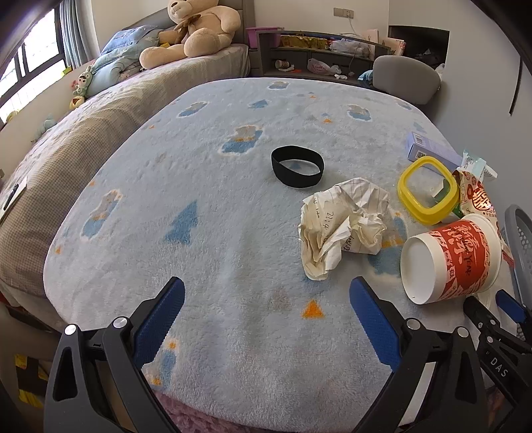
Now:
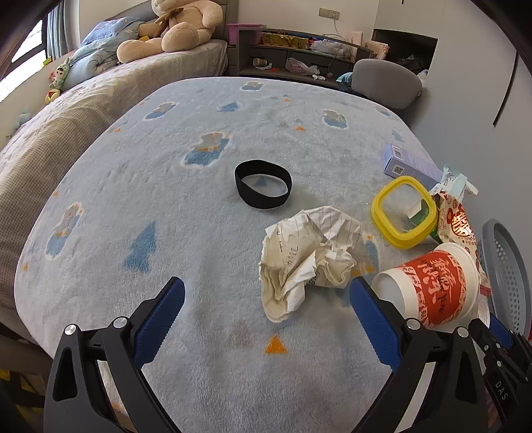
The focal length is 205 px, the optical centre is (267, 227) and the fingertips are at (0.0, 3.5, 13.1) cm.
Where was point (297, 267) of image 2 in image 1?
[333, 232]
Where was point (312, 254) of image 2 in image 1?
[346, 219]
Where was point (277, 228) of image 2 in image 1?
[313, 198]
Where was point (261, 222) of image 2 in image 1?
[297, 199]
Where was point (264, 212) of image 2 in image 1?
[300, 190]
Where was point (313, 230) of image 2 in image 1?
[346, 200]
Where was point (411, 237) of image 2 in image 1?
[435, 212]
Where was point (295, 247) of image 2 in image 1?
[330, 212]
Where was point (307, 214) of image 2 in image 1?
[340, 185]
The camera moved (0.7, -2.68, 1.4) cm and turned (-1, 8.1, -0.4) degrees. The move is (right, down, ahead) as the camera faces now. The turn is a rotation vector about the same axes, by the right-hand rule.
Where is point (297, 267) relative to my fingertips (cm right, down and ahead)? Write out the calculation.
Same point in image 1: (333, 232)
Lens distortion: small
With the camera's turn undone = (333, 232) rotated by (1, -8.1, 0.4) degrees = (302, 229)
Parallax in y = 229 − 267 = -38 px
Pixels from centre = 229 − 227 = 2 px
Depth = (focal length × move down − pixels from centre × move ahead) / parallax = (205 × (-2.68) − 2 × 1.4) / (-38) = (-549.4 − 2.8) / (-38) = -552.2 / (-38) = 14.5 cm
Right of the camera = (x − centre x) × depth / focal length = (297 − 267) × 14.5 / 205 = 2.1 cm
Down from the camera = (y − centre y) × depth / focal length = (267 − 227) × 14.5 / 205 = 2.8 cm
From the fingertips = (right, down, depth) − fingertips = (2.1, 2.8, 14.5) − (0.0, 3.5, 13.1) = (2.1, -0.7, 1.4) cm
Between the fingers? no
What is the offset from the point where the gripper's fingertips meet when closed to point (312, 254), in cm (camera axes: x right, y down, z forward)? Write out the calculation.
Same point in image 1: (346, 219)
Lens distortion: small
With the camera's turn undone = (346, 219) rotated by (1, -8.1, 0.4) degrees = (314, 216)
Parallax in y = 216 − 254 = -38 px
Pixels from centre = 216 − 227 = -11 px
Depth = (focal length × move down − pixels from centre × move ahead) / parallax = (205 × (-2.68) − (-11) × 1.4) / (-38) = (-549.4 − (-15.4)) / (-38) = -534 / (-38) = 14.1 cm
Right of the camera = (x − centre x) × depth / focal length = (312 − 267) × 14.1 / 205 = 3.1 cm
Down from the camera = (y − centre y) × depth / focal length = (254 − 227) × 14.1 / 205 = 1.9 cm
From the fingertips = (right, down, depth) − fingertips = (3.1, 1.9, 14.1) − (0.0, 3.5, 13.1) = (3.1, -1.6, 1.0) cm
Between the fingers? maybe
